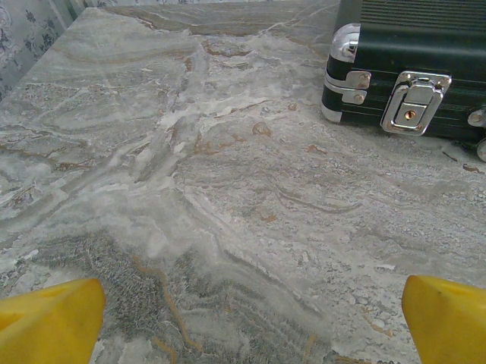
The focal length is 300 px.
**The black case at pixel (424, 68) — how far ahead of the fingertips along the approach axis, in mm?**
Roughly 101 millimeters.

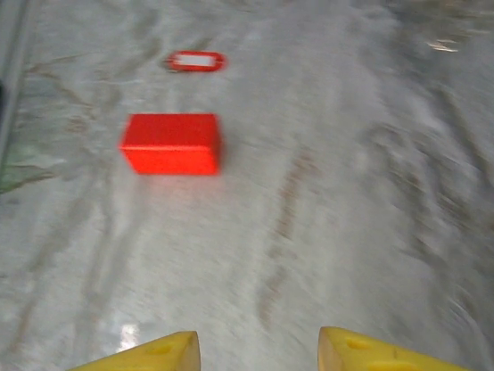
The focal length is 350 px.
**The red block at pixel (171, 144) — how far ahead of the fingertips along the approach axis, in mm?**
Roughly 144 millimeters.

